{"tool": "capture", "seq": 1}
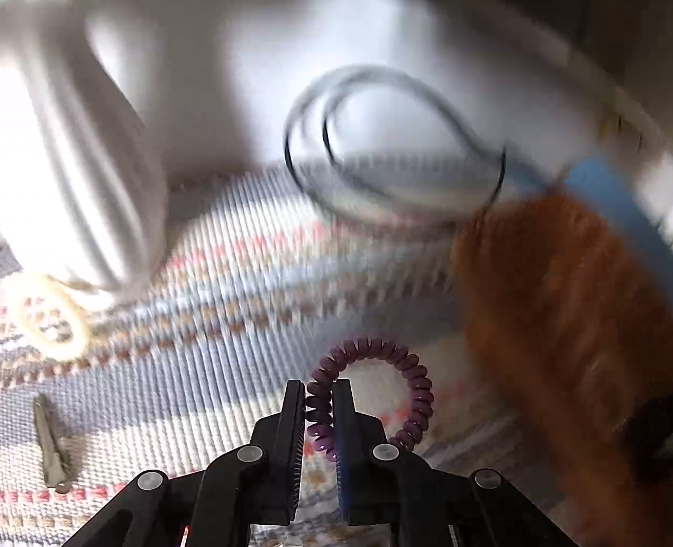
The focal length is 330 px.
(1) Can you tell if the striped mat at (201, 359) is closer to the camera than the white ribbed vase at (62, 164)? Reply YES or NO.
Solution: NO
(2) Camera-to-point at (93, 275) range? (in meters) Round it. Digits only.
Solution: 0.12
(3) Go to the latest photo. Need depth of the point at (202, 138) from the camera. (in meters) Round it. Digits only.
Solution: 0.21
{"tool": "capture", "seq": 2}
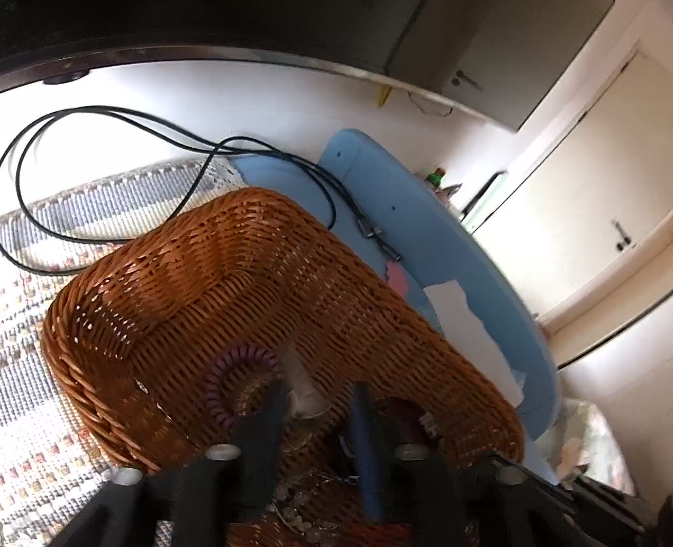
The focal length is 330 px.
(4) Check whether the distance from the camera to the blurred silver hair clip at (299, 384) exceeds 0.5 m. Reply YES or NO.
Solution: NO
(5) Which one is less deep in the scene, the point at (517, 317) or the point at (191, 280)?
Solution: point at (191, 280)
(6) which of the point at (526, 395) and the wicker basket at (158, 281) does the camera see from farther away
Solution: point at (526, 395)
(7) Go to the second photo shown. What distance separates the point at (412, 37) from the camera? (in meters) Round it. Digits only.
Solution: 0.22
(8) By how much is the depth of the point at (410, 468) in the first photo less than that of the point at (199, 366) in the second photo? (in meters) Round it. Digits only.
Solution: 0.12
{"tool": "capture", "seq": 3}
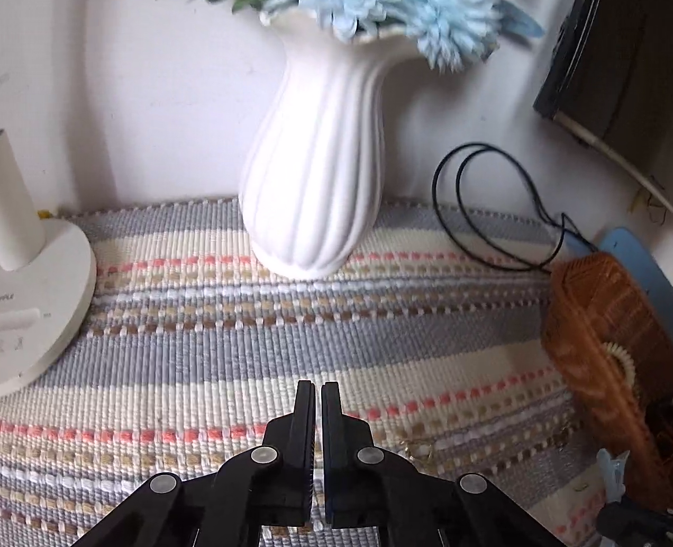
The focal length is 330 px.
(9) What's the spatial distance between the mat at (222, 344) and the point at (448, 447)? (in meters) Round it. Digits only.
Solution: 0.15
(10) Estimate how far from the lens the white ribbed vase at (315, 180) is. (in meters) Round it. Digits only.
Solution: 0.17
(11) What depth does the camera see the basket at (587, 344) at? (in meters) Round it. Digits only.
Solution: 0.18
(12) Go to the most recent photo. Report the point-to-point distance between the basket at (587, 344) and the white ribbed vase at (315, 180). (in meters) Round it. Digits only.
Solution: 0.21
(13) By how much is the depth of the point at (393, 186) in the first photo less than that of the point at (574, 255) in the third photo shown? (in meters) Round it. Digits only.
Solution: 0.13
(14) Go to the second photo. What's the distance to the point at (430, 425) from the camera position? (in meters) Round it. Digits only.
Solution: 0.17
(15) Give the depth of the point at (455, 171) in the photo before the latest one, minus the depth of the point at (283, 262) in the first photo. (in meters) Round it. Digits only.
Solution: 0.89
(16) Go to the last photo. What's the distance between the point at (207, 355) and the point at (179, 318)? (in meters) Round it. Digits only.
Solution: 0.03
